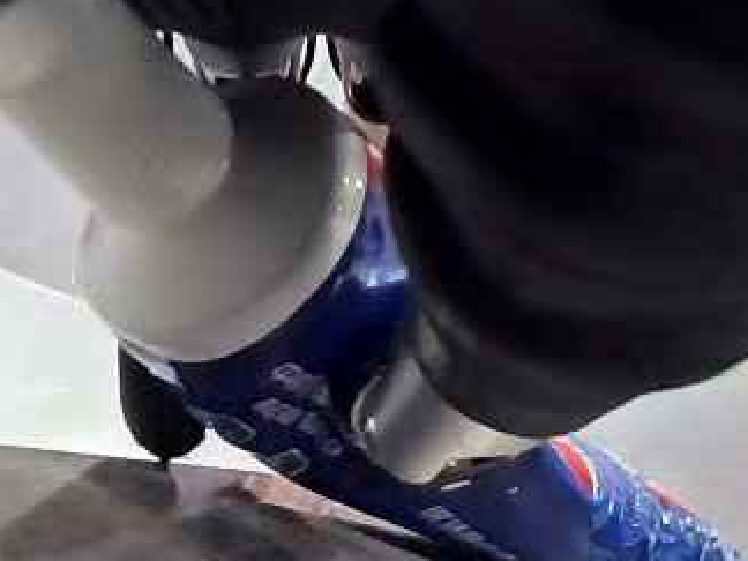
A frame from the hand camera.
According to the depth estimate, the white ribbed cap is 2.7 inches from the camera.
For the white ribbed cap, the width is 0.7 inches.
